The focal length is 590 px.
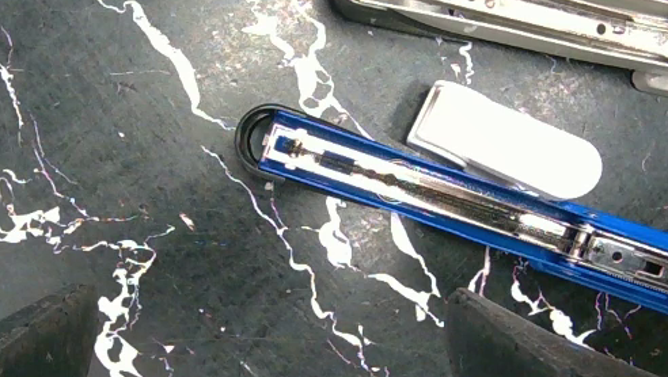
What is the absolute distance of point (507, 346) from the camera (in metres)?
0.113

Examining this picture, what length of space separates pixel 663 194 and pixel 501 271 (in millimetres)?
80

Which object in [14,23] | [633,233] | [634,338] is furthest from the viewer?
[634,338]

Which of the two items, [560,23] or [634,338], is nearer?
[560,23]

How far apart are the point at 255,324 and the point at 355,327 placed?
0.044 m

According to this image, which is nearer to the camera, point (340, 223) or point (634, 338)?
point (340, 223)

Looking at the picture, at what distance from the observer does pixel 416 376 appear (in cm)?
26.5

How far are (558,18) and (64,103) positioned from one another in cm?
19.7

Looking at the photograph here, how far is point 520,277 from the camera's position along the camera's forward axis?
0.268 metres

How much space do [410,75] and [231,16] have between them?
0.077 m

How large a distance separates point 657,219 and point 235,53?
0.200 m

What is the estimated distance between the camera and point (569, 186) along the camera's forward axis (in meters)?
0.216

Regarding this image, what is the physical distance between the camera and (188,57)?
0.235 metres

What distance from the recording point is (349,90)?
0.812 ft

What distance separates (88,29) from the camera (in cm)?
22.8

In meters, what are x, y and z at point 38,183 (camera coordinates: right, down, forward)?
(-0.121, -0.002, 0.231)

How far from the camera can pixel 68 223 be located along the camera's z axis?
0.234 metres

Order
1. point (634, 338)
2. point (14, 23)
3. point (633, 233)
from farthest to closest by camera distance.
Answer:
point (634, 338) → point (633, 233) → point (14, 23)

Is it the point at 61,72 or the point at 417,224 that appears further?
the point at 417,224

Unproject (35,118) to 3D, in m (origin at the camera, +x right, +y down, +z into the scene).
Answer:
(-0.120, -0.028, 0.228)

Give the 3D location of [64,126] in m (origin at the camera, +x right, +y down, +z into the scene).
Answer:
(-0.109, -0.025, 0.230)

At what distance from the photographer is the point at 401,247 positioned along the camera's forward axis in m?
0.258

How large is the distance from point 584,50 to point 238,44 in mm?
134
